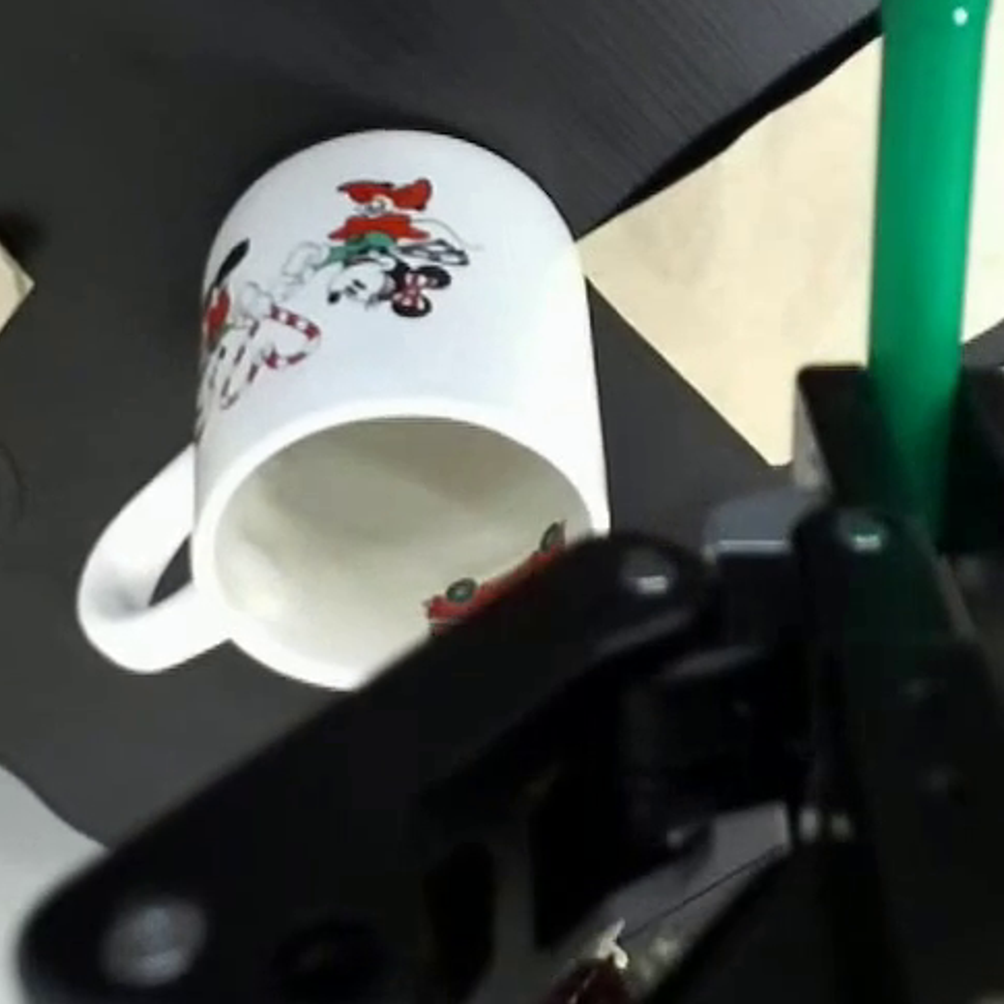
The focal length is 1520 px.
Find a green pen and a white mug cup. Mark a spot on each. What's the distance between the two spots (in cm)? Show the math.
Green pen: at (938, 17), depth ≈ 14.2 cm
White mug cup: at (408, 348), depth ≈ 31.5 cm
Difference in the image plane ≈ 8.3 cm
Depth difference = 31.5 - 14.2 = 17.3 cm
Distance = sqrt(difference in the image plane^2 + depth difference^2) = sqrt(8.3^2 + 17.3^2) = 19.2 cm
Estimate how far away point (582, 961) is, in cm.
12.6
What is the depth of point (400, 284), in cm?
32.8
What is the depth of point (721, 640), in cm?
12.1
